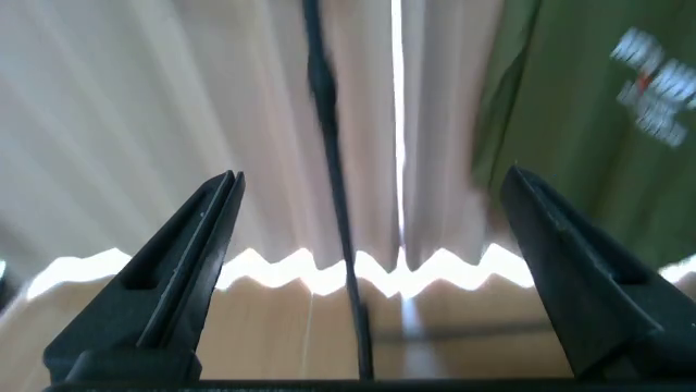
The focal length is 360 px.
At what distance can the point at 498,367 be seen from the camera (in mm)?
882
